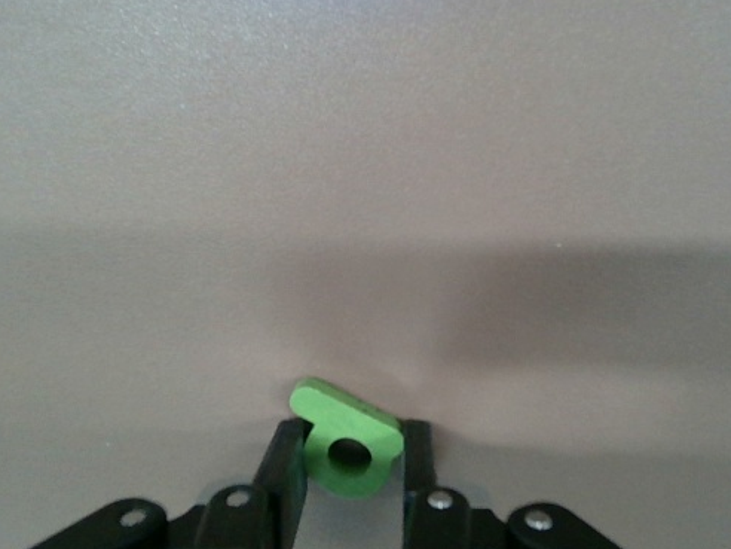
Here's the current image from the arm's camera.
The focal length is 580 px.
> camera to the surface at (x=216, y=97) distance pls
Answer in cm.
14.6 centimeters
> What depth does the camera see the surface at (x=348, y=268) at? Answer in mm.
151 millimeters
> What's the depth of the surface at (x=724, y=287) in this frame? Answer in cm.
14.0 centimeters
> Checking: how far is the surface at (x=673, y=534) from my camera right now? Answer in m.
0.156 meters
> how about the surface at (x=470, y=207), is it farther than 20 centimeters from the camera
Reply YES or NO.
NO
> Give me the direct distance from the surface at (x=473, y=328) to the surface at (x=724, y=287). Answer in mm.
64 millimeters
